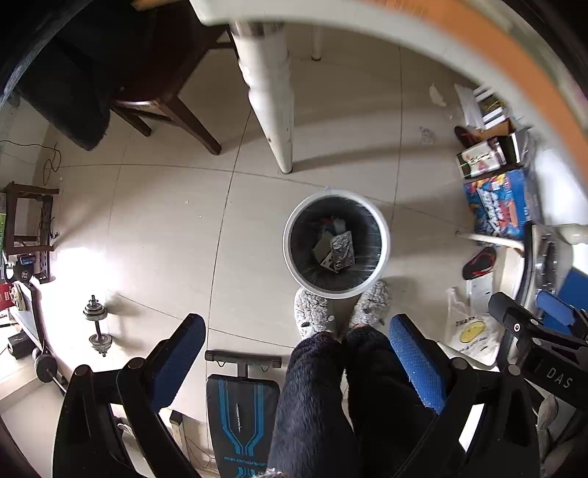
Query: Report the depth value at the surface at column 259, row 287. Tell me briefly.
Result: Looks like 75.8 cm.
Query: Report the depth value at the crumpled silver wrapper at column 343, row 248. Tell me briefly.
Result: Looks like 60.3 cm.
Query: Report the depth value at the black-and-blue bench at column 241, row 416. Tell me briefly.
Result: Looks like 66.0 cm.
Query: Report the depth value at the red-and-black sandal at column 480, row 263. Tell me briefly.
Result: Looks like 73.8 cm.
